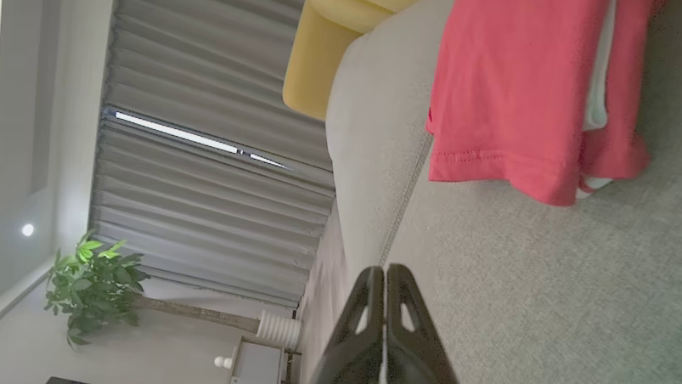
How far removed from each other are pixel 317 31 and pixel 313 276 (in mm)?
2074

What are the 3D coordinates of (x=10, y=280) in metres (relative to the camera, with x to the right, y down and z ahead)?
(-2.676, 0.724, 3.509)

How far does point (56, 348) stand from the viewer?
3.008 metres

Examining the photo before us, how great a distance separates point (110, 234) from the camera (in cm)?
400.5

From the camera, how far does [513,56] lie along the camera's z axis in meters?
0.185

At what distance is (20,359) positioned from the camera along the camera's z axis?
2.828 meters

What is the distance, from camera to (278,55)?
3608 mm

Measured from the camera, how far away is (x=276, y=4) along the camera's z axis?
11.471 ft

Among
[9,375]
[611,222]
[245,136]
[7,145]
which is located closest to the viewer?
[611,222]

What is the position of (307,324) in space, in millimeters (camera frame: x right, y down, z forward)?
(-283, 1096, 3389)

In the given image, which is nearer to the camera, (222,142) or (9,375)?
(9,375)

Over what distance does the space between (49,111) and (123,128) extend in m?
0.513

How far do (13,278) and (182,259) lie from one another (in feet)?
4.229

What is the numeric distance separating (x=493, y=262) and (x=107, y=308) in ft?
11.947

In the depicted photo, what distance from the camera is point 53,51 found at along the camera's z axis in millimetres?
3349

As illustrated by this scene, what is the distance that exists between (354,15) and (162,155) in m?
2.586

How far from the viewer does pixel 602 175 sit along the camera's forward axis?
150 mm

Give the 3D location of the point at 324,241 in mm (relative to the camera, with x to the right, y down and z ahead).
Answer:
(-146, 455, 3820)

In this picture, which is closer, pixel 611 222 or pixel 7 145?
pixel 611 222

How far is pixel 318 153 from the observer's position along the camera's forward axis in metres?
3.838

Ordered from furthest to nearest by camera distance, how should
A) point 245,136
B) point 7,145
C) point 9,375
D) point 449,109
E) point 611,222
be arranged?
1. point 245,136
2. point 7,145
3. point 9,375
4. point 449,109
5. point 611,222

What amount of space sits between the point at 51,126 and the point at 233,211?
1537 mm

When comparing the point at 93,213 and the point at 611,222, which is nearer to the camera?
the point at 611,222
